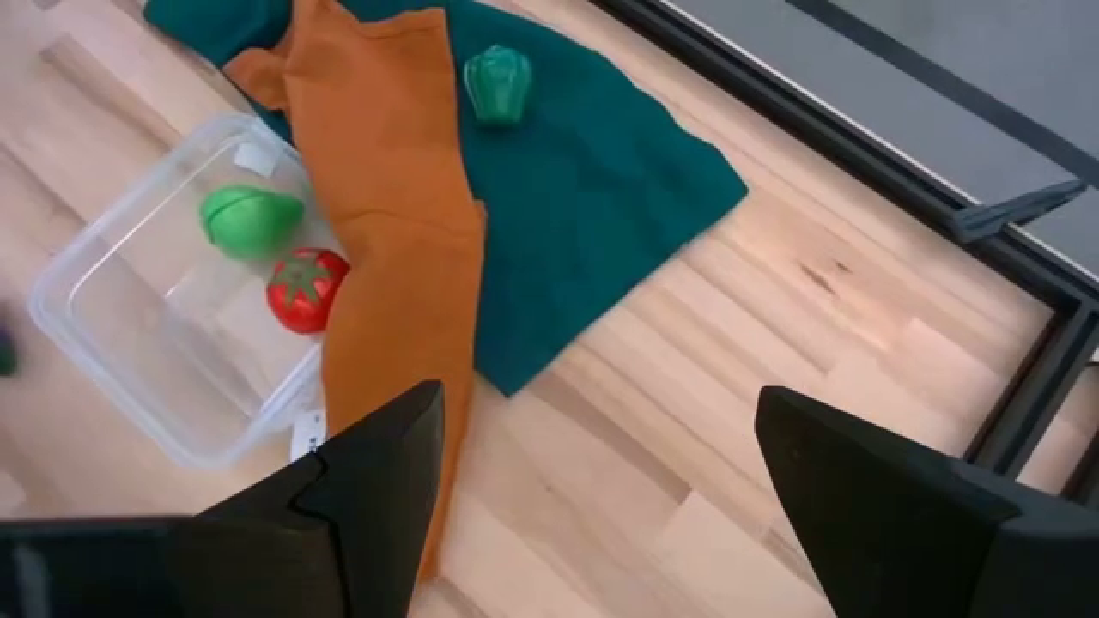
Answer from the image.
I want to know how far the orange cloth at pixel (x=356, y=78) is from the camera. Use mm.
Approximately 394 millimetres
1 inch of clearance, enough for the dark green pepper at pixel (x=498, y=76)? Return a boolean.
False
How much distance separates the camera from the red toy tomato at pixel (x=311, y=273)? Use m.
Approximately 0.336 metres
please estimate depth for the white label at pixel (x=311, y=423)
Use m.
Approximately 0.358 metres
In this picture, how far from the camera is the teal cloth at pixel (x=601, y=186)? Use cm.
Approximately 39.8 centimetres
